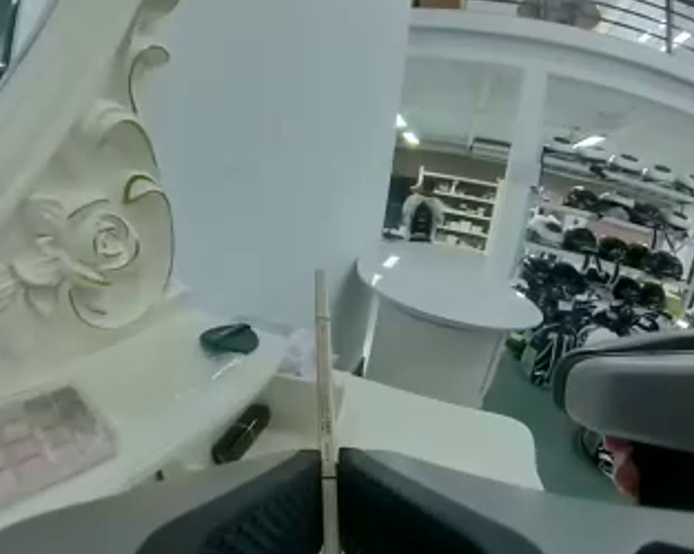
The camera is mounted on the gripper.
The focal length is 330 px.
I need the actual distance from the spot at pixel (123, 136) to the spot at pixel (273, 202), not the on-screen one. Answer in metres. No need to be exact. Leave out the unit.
0.30

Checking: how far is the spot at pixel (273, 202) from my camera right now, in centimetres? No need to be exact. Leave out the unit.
53

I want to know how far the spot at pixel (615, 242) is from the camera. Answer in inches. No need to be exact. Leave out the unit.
119

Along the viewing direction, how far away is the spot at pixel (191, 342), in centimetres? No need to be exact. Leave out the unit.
29

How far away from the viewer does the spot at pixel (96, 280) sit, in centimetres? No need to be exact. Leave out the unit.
22

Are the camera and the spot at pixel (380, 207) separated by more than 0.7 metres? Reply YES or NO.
YES.

